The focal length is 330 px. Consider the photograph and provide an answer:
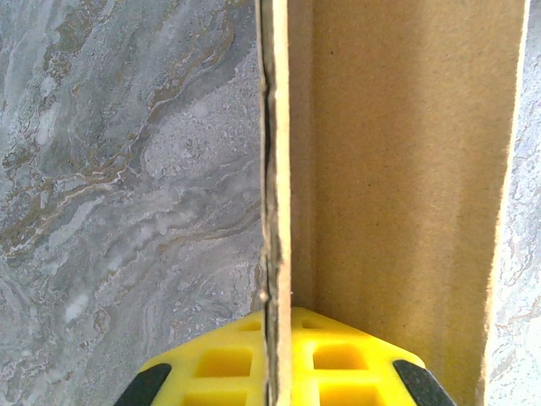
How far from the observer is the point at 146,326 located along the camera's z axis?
27.3cm

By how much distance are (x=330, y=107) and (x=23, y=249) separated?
12.67 inches

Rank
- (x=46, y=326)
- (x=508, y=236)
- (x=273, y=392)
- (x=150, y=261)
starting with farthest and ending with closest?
(x=46, y=326) → (x=150, y=261) → (x=508, y=236) → (x=273, y=392)

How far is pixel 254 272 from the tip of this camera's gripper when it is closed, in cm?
16.1

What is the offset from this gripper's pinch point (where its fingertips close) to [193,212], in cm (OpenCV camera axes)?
(-6.4, -2.8, 16.5)

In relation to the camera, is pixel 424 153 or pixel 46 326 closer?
pixel 424 153

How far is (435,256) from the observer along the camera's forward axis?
69mm

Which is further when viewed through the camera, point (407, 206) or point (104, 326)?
point (104, 326)

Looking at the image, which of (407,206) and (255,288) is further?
(255,288)

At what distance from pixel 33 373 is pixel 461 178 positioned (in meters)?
0.380

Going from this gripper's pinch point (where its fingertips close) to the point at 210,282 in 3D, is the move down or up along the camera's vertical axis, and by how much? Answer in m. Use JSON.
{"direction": "down", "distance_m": 0.026}

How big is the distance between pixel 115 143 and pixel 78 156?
0.036m

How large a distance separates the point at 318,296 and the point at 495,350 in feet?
0.700

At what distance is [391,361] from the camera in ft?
0.204

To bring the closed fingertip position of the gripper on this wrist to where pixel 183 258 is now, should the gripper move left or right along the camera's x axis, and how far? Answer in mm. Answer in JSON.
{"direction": "left", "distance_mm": 74}

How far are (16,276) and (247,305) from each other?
21.3 centimetres

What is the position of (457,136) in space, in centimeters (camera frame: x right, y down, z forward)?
(3.6, -1.3, 6.5)

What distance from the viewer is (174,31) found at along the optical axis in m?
0.248

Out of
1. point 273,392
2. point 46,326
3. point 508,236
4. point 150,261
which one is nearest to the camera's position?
point 273,392

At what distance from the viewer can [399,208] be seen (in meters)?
0.072

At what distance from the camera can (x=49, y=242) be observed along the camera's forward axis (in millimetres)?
283

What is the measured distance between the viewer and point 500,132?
6.2cm

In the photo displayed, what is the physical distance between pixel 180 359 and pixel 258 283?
0.190 metres

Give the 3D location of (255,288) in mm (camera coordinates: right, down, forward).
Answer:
(-14, 64, 253)

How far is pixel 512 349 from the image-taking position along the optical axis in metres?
0.223

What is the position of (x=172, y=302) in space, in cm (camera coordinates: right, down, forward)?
(-8.2, 8.0, 26.7)

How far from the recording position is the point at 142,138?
0.853 ft
